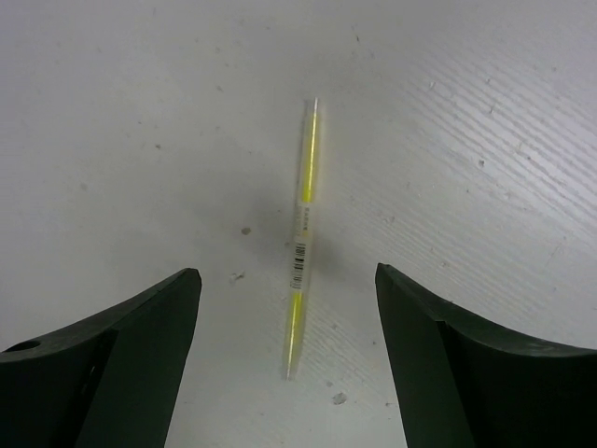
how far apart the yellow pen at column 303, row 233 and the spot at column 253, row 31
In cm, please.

11.0 cm

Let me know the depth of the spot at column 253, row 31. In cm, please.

19.2 cm

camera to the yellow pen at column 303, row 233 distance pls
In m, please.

0.200 m

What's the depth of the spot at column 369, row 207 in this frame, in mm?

191 mm

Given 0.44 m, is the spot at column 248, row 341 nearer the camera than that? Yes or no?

yes

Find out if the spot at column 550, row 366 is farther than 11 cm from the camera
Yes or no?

no

